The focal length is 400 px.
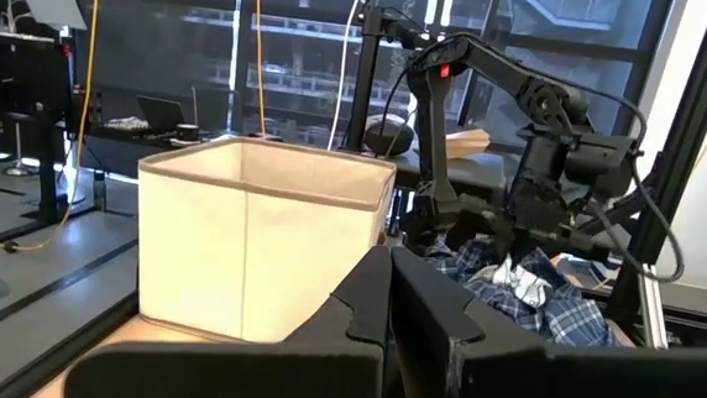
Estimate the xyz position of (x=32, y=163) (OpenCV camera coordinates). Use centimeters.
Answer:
(-285.0, -31.3, 343.9)

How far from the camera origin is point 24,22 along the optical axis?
3.40 metres

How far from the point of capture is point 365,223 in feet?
1.40

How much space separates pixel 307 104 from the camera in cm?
339.4

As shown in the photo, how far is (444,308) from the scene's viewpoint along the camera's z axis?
6.9 centimetres

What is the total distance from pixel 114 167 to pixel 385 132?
309.5cm

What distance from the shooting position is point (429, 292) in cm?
7.5

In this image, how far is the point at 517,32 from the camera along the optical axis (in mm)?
3111

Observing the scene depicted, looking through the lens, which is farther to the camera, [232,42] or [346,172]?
[232,42]

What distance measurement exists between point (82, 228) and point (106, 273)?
76.6 centimetres

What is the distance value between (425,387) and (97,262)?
9.163 feet

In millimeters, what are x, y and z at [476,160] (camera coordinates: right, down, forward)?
(413, -131, 1356)

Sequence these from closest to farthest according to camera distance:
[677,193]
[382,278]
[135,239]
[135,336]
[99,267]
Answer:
[382,278] → [135,336] → [677,193] → [99,267] → [135,239]

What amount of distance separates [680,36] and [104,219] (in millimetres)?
3879

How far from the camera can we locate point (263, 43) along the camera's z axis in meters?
3.32

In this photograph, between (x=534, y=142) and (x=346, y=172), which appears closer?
(x=534, y=142)

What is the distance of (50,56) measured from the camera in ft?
6.62

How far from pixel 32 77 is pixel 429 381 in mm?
2724

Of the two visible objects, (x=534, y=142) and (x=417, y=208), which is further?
(x=417, y=208)

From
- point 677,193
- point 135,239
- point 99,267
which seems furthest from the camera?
point 135,239

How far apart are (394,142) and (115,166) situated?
3124 millimetres

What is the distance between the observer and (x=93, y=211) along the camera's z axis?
10.202 ft

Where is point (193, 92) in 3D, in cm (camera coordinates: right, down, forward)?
(-138.6, -92.5, 340.6)
